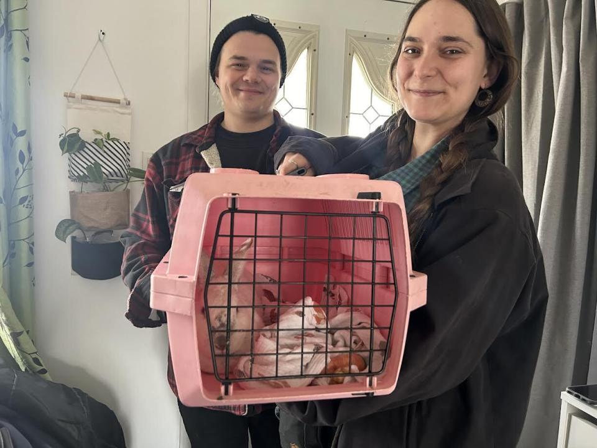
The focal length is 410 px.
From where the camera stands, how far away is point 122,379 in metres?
1.94

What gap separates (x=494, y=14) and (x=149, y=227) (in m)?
1.08

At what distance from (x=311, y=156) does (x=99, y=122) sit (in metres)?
1.30

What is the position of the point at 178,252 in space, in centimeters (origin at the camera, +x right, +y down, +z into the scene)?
(-15, 4, 53)

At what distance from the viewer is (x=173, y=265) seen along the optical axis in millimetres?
526

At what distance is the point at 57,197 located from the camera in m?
1.81

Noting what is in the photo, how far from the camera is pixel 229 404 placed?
0.55m

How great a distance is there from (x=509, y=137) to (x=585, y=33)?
18.1 inches

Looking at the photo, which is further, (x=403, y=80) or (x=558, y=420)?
(x=558, y=420)

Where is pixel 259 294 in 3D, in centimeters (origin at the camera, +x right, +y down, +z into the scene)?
(-6, 11, 65)

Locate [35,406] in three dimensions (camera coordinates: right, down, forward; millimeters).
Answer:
(-939, 650, 1468)

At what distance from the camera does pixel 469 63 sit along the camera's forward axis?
2.52 ft

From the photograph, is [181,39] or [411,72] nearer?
[411,72]

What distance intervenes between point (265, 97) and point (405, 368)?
0.97 meters

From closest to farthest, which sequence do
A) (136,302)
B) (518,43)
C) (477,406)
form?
(477,406) < (136,302) < (518,43)

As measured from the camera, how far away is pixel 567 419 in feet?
3.73

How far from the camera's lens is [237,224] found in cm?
72

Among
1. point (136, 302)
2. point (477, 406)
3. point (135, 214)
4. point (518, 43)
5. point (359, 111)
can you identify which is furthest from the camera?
point (359, 111)

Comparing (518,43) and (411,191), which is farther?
(518,43)

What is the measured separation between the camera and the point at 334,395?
54 cm

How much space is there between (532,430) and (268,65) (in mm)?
1681

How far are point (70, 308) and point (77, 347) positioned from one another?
0.61ft

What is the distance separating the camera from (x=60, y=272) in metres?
1.84
